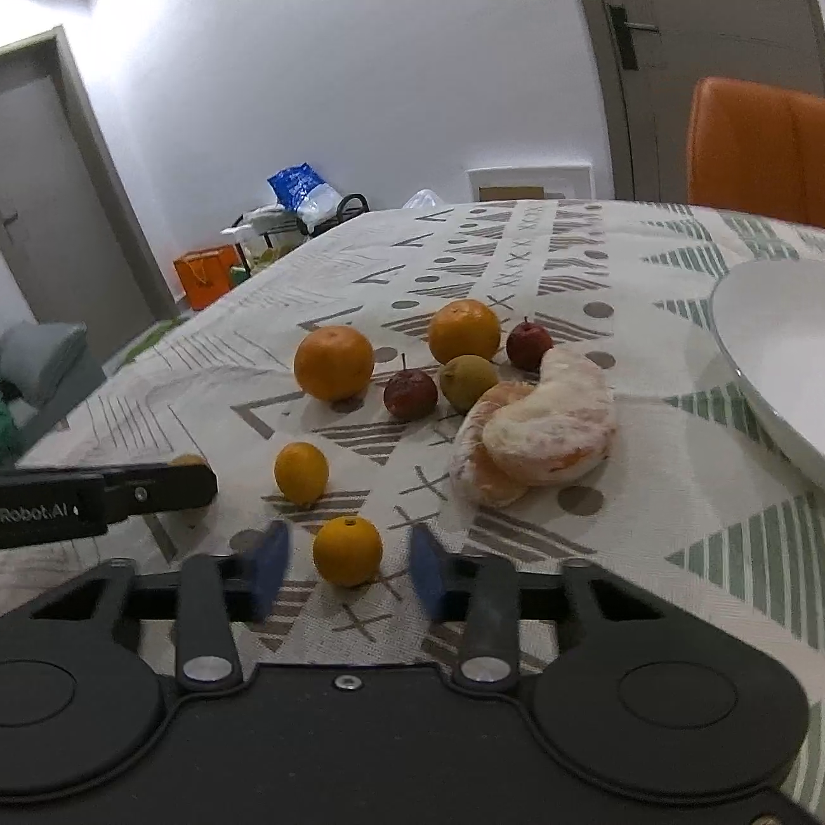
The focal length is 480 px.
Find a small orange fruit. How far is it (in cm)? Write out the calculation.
Location: (466, 327)
Edges: (428, 333), (498, 327)
Size in pixels = √((498 − 428)² + (333 − 327)²) = 70 px
True size ≈ 3.6 cm
Depth = focal length × true size ÷ size in pixels = 480 × 3.6 ÷ 70 = 24.7 cm
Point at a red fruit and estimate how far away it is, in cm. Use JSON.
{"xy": [530, 339], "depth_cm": 22.4}
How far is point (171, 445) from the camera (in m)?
0.262
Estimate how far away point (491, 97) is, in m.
1.301
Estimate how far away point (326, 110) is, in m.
1.620
